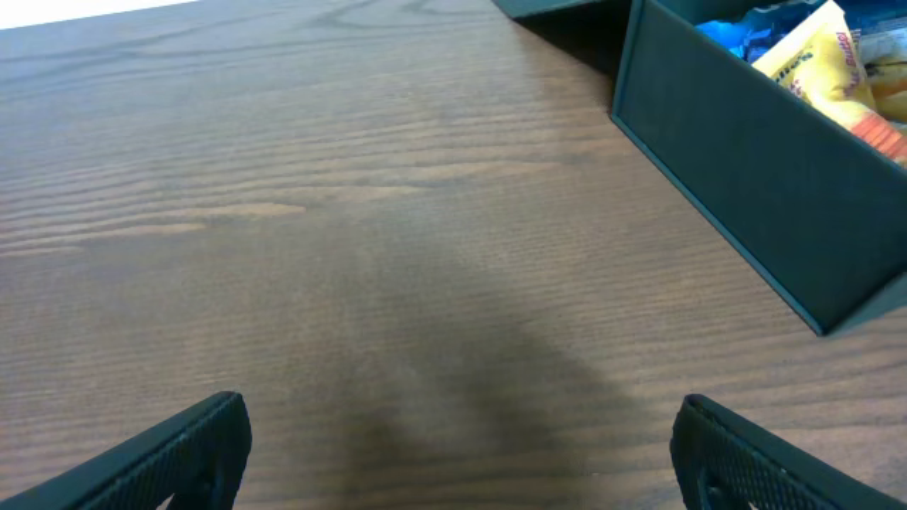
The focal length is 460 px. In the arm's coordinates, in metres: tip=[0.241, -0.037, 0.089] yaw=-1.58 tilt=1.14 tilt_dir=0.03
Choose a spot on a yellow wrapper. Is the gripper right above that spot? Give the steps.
Yellow wrapper: pixel (815, 57)
Going straight down, the gripper lands: below the picture
Error right in the picture: about 0.187 m
Error up in the picture: about 0.203 m
Picture right, in the arm's axes = (cos(yaw), sin(yaw)) = (cos(-1.58), sin(-1.58)) = (-0.009, -1.000)
Picture up, in the arm's axes = (-sin(yaw), cos(yaw)) = (1.000, -0.009)
Move = error right * picture right + error up * picture up = 0.187 * (-0.009, -1.000) + 0.203 * (1.000, -0.009) = (0.201, -0.189) m
Goal = tip + move = (0.241, -0.037) + (0.201, -0.189) = (0.442, -0.226) m
Distance to move = sqrt(0.201^2 + (-0.189)^2) = 0.276 m
Lined up (within 0.02 m)? 0.276 >= 0.02, so no
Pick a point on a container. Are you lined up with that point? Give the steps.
Container: pixel (737, 157)
Going straight down, the gripper lands: below the picture
Error right in the picture: about 0.134 m
Error up in the picture: about 0.146 m
Picture right, in the arm's axes = (cos(yaw), sin(yaw)) = (cos(-1.58), sin(-1.58)) = (-0.009, -1.000)
Picture up, in the arm's axes = (-sin(yaw), cos(yaw)) = (1.000, -0.009)
Move = error right * picture right + error up * picture up = 0.134 * (-0.009, -1.000) + 0.146 * (1.000, -0.009) = (0.145, -0.135) m
Goal = tip + move = (0.241, -0.037) + (0.145, -0.135) = (0.386, -0.172) m
Distance to move = sqrt(0.145^2 + (-0.135)^2) = 0.198 m
Lined up (within 0.02 m)? 0.198 >= 0.02, so no
